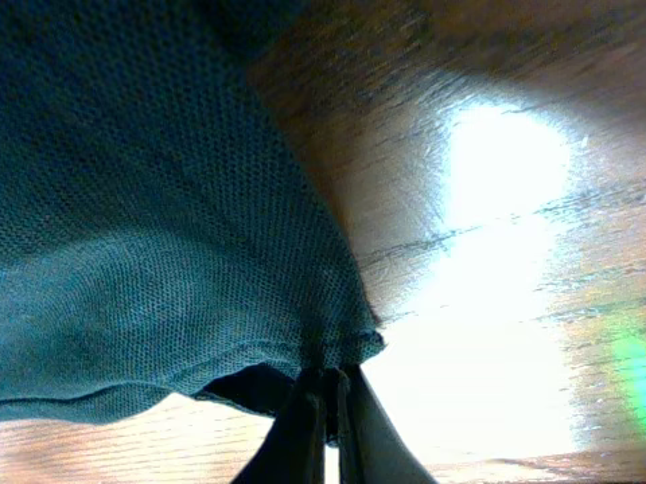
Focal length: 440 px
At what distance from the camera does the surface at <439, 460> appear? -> Approximately 139 mm
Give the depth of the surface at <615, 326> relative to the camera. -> Approximately 79 mm
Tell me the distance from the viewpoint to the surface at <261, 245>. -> Approximately 74 mm
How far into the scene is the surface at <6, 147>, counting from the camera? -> Approximately 63 mm
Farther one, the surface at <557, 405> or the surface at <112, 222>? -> The surface at <557, 405>
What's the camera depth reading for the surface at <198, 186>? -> Approximately 66 mm
